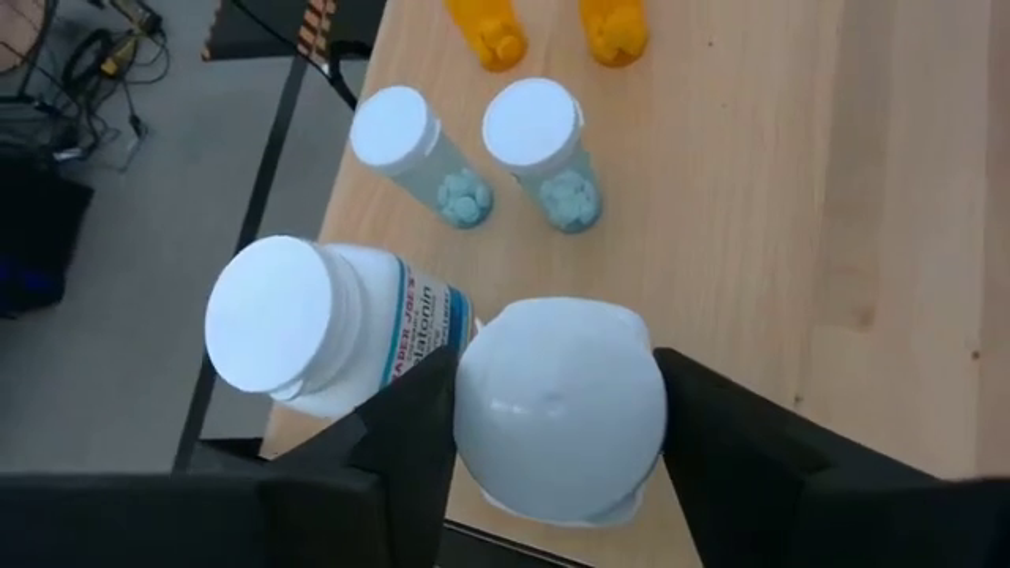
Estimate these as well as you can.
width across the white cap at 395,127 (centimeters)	2.6
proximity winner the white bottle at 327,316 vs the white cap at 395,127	white bottle
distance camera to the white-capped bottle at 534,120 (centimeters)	13.6
